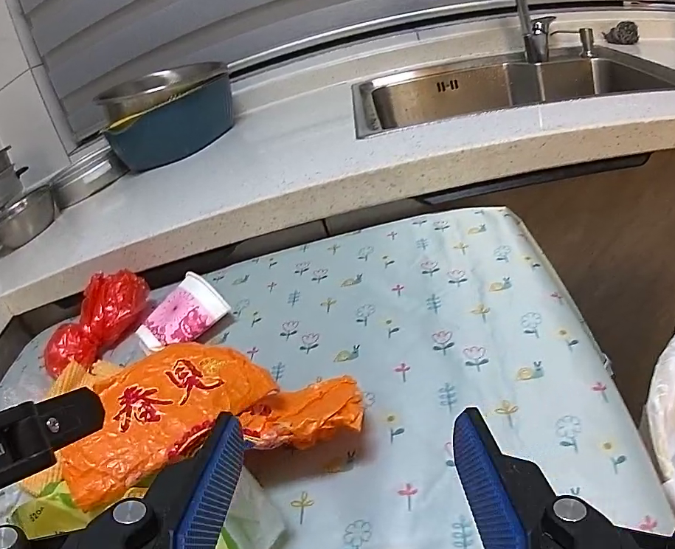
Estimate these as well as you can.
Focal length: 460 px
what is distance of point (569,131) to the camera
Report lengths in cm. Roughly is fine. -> 44 cm
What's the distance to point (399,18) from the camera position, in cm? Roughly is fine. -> 91 cm
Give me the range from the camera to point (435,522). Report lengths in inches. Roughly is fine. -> 8 in
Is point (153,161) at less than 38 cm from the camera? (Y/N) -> N
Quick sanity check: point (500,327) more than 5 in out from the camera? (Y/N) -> Y
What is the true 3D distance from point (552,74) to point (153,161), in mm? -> 807 mm
